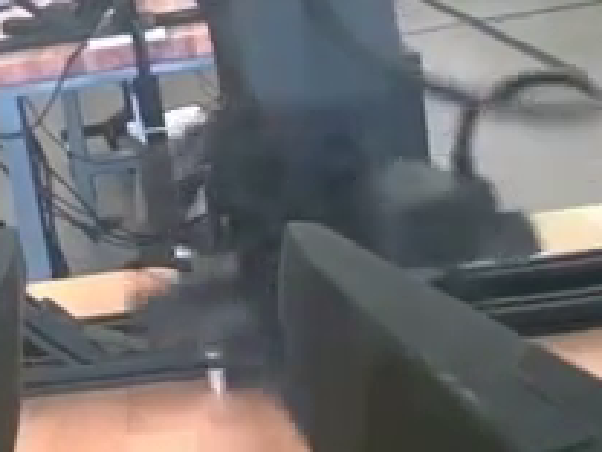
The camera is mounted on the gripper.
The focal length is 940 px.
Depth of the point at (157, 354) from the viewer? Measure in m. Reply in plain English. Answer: Depth: 0.663 m.
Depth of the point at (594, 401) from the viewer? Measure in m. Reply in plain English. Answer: Depth: 0.073 m.
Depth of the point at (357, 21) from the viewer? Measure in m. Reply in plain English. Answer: Depth: 0.371 m.
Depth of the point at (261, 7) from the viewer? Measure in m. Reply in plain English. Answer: Depth: 0.370 m.
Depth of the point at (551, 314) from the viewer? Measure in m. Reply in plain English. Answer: Depth: 0.681 m.
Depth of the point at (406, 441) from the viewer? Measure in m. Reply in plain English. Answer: Depth: 0.082 m.
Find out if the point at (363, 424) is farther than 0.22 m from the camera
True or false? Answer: False.
